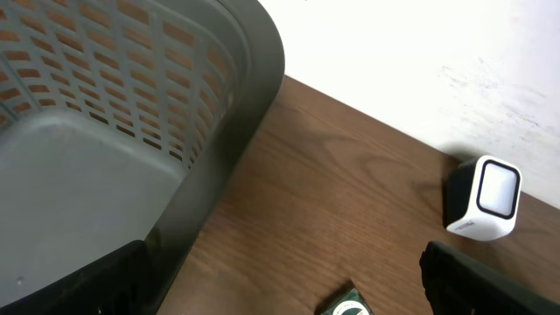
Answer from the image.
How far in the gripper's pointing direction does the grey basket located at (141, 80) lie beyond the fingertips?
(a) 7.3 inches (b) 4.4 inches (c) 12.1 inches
(a)
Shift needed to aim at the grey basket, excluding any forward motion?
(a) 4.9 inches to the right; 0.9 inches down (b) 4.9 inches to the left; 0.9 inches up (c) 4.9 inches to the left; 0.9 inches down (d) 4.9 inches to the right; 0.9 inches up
(b)
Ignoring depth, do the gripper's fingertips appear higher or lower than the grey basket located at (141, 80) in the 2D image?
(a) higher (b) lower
(b)
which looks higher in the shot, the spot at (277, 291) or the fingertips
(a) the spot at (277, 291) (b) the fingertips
(b)
